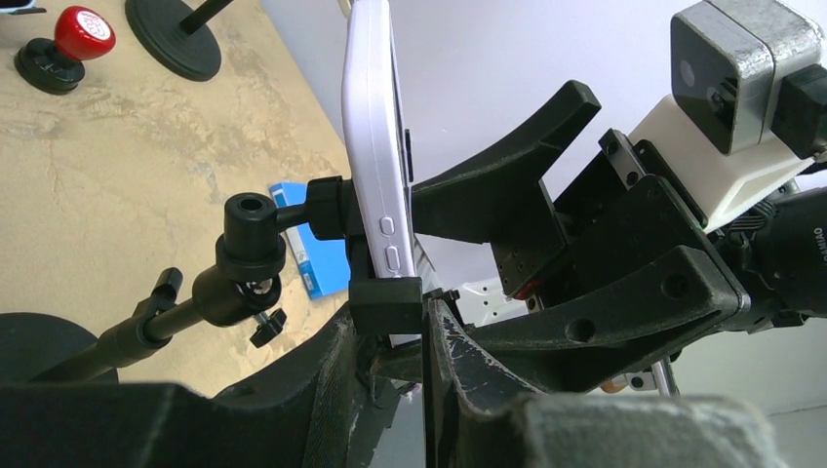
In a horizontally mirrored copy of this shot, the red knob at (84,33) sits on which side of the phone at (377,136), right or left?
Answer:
right
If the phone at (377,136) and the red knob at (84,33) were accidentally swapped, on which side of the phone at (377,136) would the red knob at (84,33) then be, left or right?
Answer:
right
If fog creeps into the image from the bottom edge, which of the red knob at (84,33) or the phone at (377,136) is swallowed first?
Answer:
the phone
